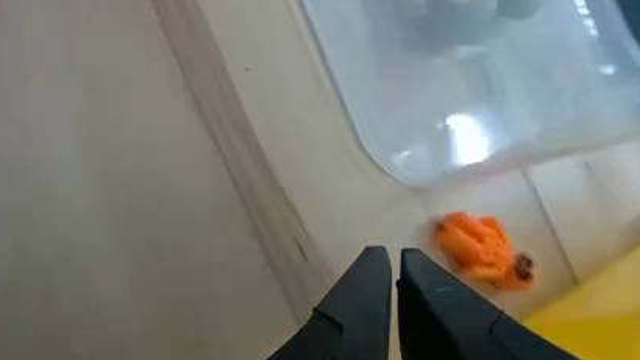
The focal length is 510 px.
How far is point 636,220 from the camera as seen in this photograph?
21.2cm

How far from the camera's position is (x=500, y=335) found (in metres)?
0.066

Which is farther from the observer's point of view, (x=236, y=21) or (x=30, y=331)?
(x=236, y=21)

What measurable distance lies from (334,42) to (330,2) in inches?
0.57

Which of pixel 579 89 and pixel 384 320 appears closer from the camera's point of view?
pixel 384 320

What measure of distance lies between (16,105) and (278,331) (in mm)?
76

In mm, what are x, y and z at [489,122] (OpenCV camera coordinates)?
(62, -21, 182)

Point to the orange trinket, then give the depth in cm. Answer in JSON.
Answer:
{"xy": [481, 248], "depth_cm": 15.1}

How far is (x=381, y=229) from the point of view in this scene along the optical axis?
0.146 metres

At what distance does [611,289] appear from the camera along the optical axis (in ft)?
0.474

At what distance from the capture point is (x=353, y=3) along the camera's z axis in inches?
6.47

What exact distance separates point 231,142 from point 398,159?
0.173ft

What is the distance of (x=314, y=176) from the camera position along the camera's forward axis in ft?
0.459

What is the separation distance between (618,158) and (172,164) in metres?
0.196

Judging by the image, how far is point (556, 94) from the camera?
208 millimetres

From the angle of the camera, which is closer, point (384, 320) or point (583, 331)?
point (384, 320)

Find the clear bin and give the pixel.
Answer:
(514, 70)

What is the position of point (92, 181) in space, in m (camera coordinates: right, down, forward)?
(-0.049, 0.000, 0.113)

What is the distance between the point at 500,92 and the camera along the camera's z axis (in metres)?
0.189
